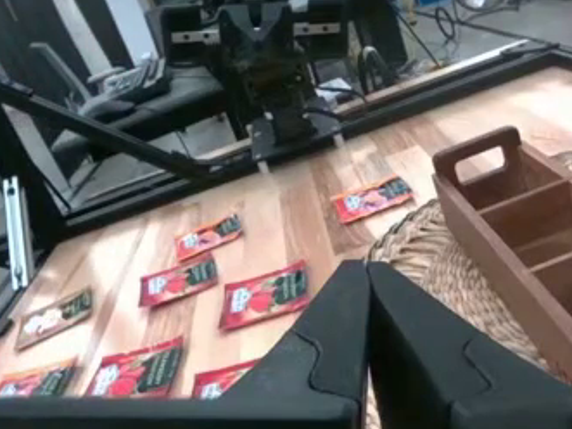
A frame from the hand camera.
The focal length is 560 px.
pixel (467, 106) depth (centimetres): 70.8
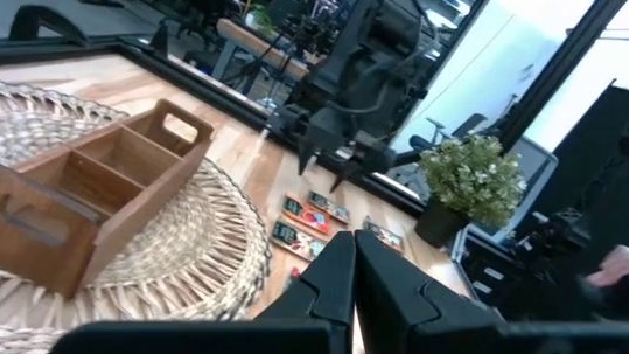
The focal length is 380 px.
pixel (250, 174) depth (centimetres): 56.6
